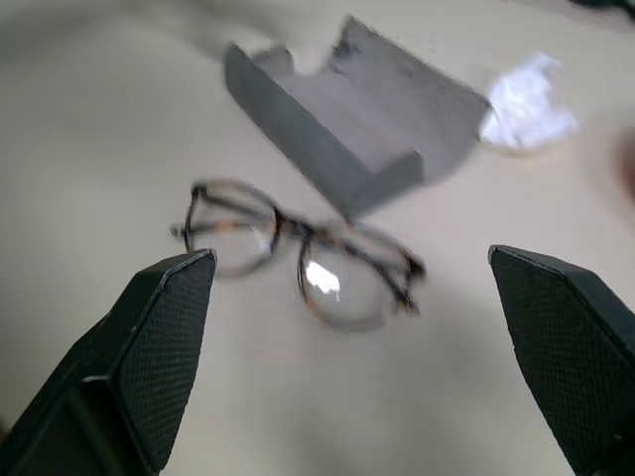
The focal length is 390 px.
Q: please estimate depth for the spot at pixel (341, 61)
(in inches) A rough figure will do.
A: 13 inches.
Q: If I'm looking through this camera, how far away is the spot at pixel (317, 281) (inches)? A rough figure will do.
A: 8 inches.
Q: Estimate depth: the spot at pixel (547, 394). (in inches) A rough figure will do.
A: 3 inches.
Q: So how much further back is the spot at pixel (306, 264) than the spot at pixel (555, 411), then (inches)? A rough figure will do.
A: 5 inches.
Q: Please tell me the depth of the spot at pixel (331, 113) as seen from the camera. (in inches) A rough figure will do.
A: 11 inches.
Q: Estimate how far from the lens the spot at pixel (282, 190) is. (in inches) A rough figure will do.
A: 9 inches.
